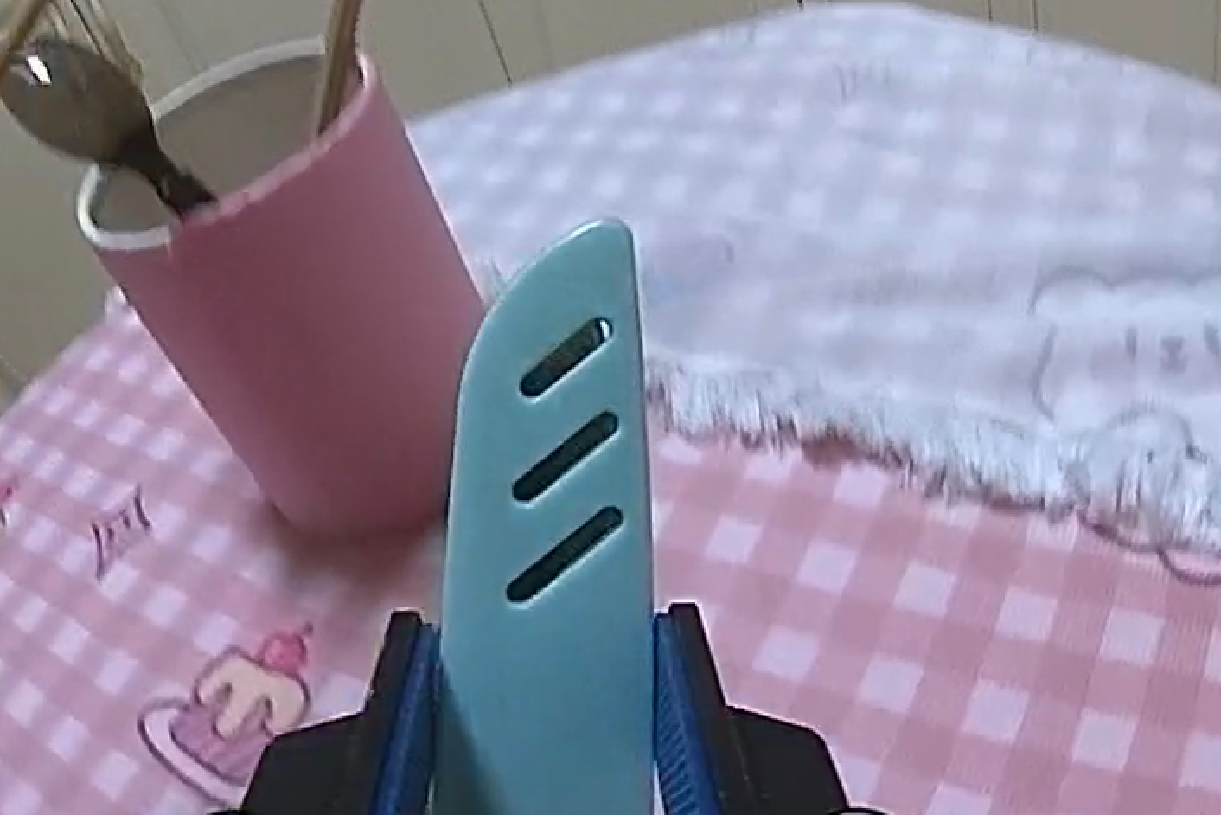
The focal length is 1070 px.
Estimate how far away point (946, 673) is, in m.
0.209
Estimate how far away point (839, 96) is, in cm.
35.9
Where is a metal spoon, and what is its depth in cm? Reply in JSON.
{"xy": [80, 113], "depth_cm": 25.2}
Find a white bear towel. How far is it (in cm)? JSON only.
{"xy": [1144, 329], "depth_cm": 24.7}
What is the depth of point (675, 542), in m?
0.256
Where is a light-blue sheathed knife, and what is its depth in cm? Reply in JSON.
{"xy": [547, 589], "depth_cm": 11.6}
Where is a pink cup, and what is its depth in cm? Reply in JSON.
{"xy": [305, 346], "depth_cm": 24.0}
